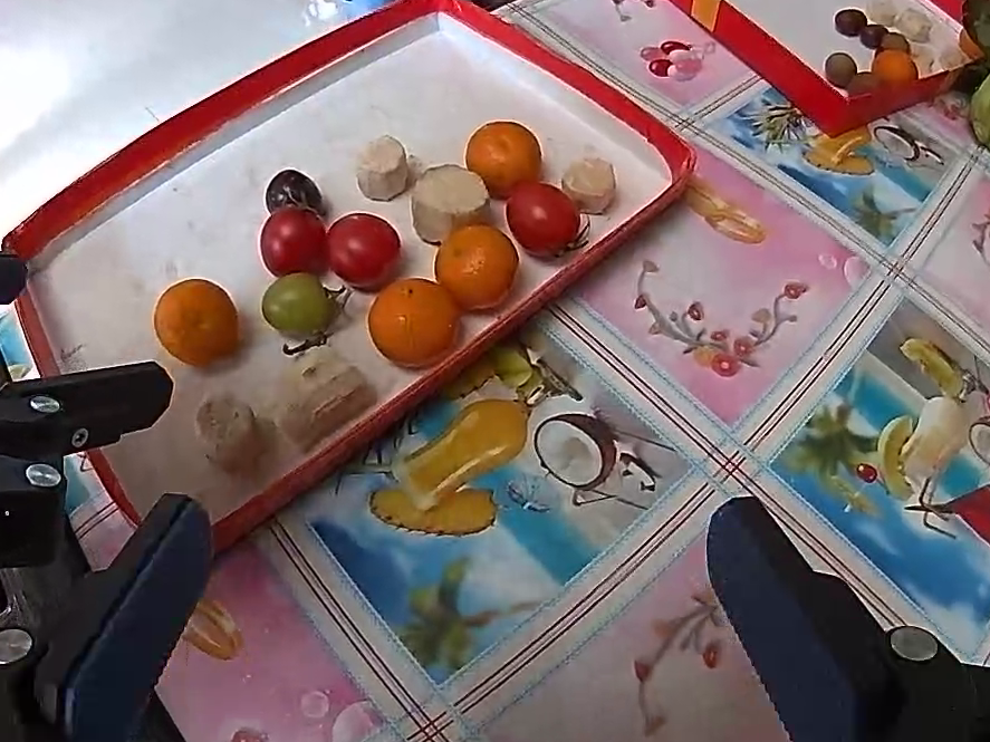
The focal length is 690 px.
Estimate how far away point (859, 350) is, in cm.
27.3
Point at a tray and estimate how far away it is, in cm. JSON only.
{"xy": [428, 67], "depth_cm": 38.8}
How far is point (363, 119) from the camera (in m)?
0.365
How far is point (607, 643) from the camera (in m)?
0.213
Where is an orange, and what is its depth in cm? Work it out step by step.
Location: (410, 314)
Edge pixels: (381, 353), (445, 290)
Size in the image = √((445 − 381)² + (353 − 290)²) = 90 px
Physical size ≈ 3.5 cm
Distance = focal length × physical size / size in the image = 690 × 3.5 / 90 = 26.8 cm
